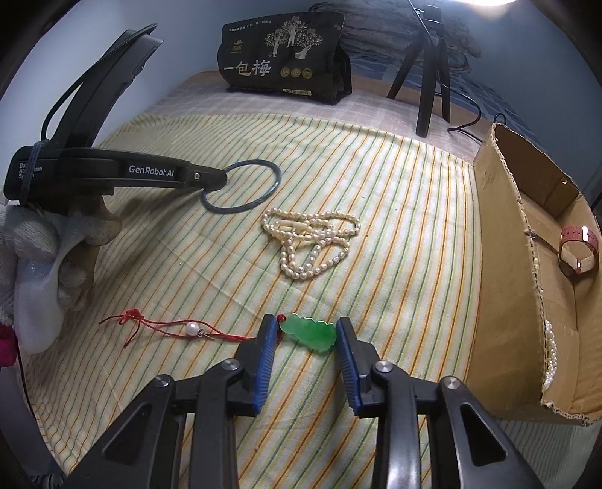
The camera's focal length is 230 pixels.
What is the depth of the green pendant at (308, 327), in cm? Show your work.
Physical span ≈ 1.5 cm
Edge pixels: (304, 345), (311, 318)
Span in pixels = √((311 - 304)² + (345 - 318)²) = 28 px
Distance = focal length · physical span / span in pixels = 230 · 1.5 / 28 = 12.3 cm
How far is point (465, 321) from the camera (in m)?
0.117
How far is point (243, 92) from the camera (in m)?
0.311
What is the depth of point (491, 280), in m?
0.109
